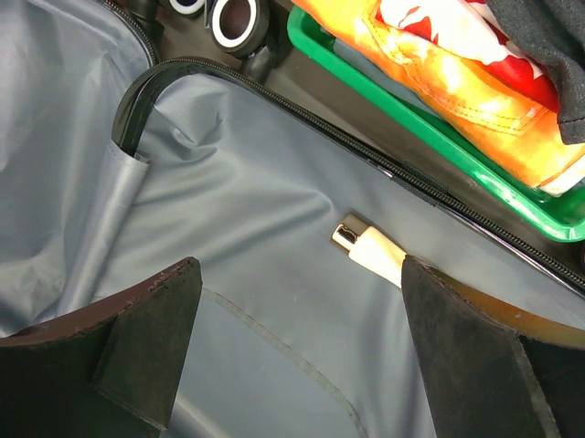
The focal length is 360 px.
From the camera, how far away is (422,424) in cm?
34.1

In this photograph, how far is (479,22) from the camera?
0.639 feet

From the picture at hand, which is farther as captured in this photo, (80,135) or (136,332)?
(80,135)

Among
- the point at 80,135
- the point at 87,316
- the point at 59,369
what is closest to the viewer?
the point at 59,369

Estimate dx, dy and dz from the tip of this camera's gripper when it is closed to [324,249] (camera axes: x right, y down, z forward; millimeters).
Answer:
(26, 10, 196)

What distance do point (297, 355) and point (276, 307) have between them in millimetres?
58

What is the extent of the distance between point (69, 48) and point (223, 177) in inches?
7.14

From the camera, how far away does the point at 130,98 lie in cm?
24.3

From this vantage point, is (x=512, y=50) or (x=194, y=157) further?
(x=194, y=157)

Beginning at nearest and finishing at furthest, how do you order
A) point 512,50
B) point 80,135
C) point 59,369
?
point 59,369, point 512,50, point 80,135

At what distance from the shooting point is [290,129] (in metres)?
0.261

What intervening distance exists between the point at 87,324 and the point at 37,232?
0.424m

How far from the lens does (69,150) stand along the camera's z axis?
0.378 meters

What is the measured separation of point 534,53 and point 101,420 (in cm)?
23.5

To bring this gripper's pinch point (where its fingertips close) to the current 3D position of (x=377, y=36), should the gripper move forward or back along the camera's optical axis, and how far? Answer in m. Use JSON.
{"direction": "forward", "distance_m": 0.064}

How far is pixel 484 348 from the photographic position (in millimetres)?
80

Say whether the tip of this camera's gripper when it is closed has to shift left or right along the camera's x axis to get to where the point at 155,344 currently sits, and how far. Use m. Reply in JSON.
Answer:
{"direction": "left", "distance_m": 0.042}

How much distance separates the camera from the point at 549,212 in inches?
9.36

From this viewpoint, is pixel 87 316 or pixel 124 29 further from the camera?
pixel 124 29

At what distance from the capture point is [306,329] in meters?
0.374

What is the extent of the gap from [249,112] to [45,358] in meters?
0.231

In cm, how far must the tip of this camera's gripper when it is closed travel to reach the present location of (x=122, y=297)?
7.0

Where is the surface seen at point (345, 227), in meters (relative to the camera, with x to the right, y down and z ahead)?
(0.042, 0.007, 0.316)

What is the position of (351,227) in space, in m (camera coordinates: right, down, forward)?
(0.048, 0.007, 0.315)

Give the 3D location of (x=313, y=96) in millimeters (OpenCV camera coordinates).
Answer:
(14, -110, 318)

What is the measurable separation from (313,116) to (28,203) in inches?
13.77

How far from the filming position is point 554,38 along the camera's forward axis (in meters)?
0.180
